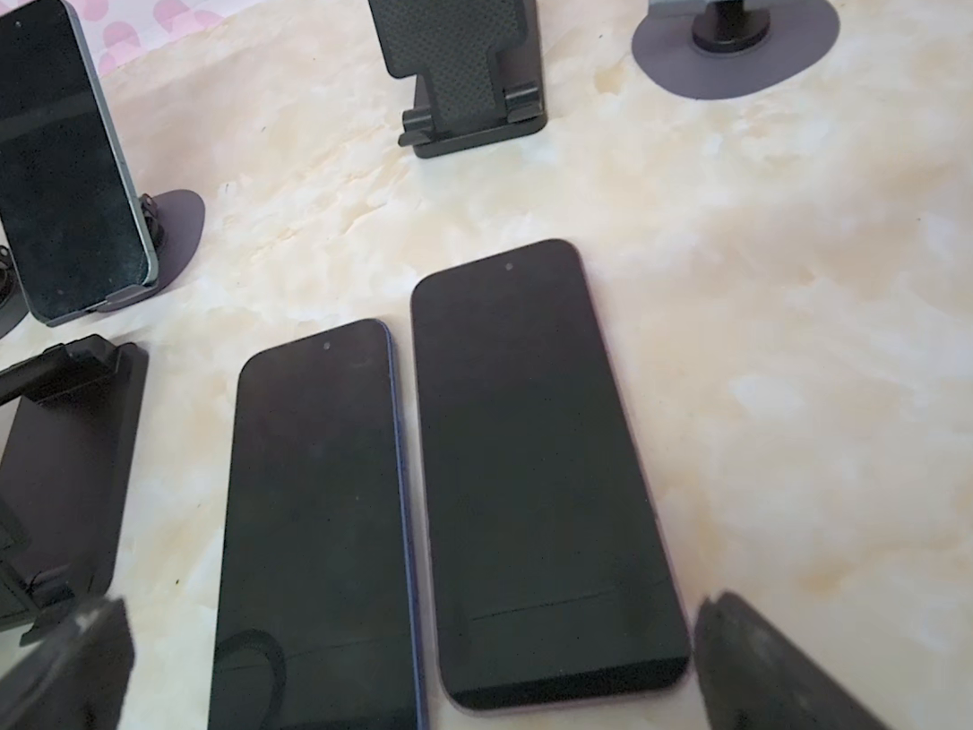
shift to point the gripper at the phone at (314, 675) (cm; count left and down as positive):
(2.7, 9.8)
forward end effector travel left to the phone at (314, 675) (cm):
5.5
